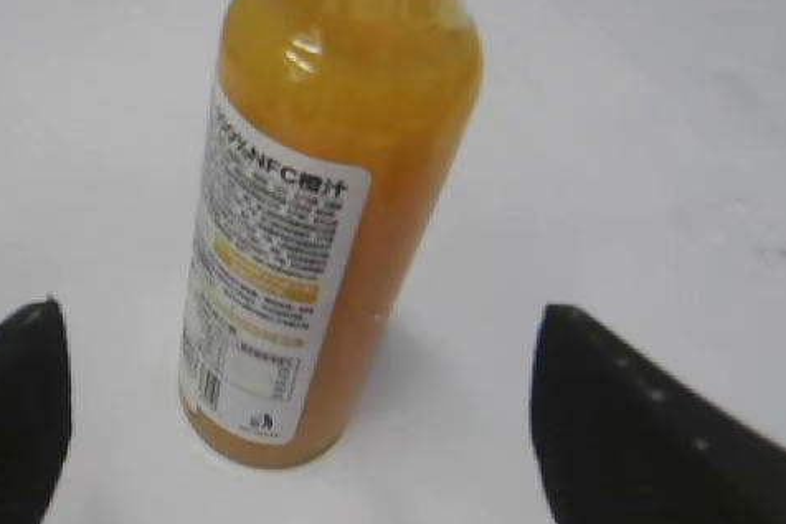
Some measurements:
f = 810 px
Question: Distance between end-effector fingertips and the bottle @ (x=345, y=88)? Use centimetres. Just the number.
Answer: 4.7

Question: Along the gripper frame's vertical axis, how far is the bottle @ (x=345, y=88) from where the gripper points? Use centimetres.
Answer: up: 3.4

